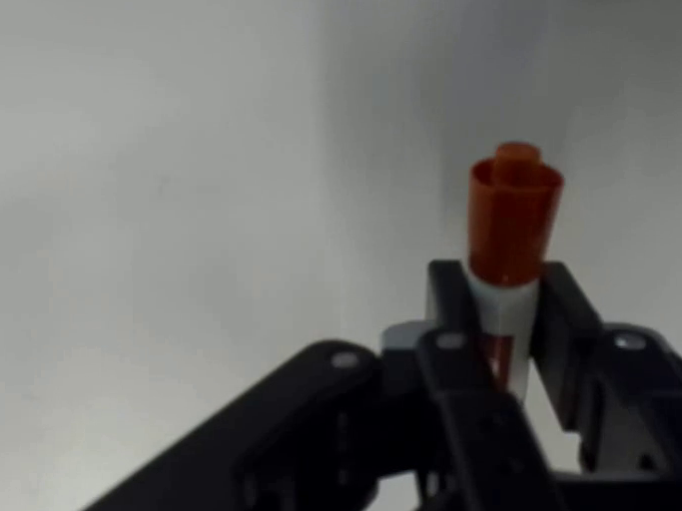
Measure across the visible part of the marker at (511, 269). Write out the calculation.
Actual span ≈ 1.6 cm
Edges: (466, 261), (540, 274)
Span in the image = sqrt((540 - 466)^2 + (274 - 261)^2) = 75 px
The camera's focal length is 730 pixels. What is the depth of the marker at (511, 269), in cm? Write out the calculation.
Distance = focal length * actual span / span in the image = 730 * 1.6 / 75 = 15.6 cm
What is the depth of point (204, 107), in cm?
19.4
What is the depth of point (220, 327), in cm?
20.0
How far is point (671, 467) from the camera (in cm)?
9.0
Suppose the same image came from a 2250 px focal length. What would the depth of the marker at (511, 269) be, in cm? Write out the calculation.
Distance = focal length * actual span / span in the image = 2250 * 1.6 / 75 = 48.0 cm
